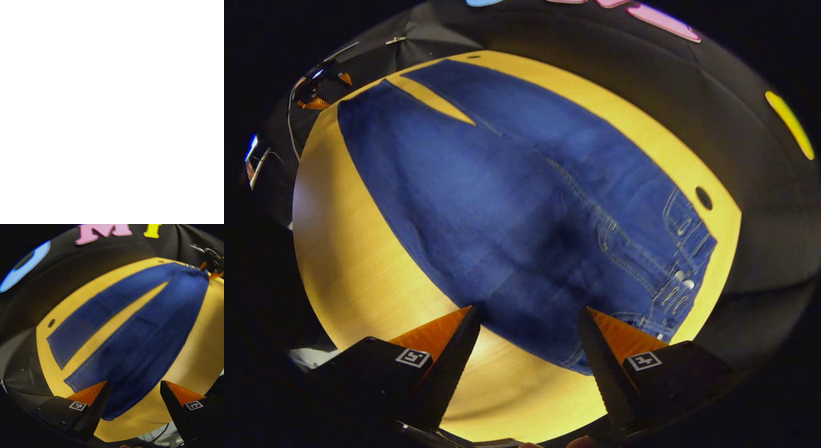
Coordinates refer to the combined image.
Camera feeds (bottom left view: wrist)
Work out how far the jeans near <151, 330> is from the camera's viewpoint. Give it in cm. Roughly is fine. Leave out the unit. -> 23
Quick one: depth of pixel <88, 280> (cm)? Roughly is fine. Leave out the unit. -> 50
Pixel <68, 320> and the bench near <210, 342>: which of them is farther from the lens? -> pixel <68, 320>
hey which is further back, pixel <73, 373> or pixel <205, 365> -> pixel <73, 373>
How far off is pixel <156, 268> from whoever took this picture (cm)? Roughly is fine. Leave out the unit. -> 38
